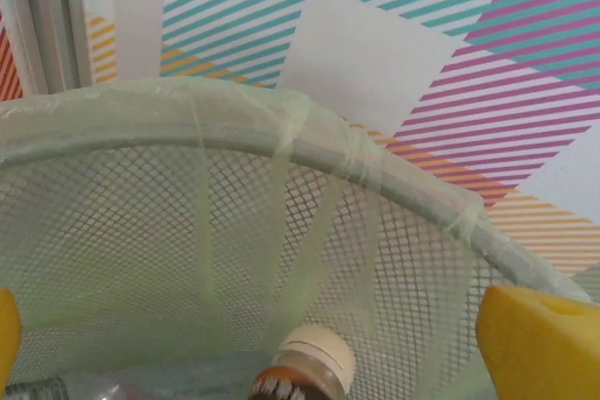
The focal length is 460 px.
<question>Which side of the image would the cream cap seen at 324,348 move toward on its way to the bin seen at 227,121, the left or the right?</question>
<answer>left</answer>
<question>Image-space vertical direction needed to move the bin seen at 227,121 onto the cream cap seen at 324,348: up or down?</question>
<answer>down</answer>
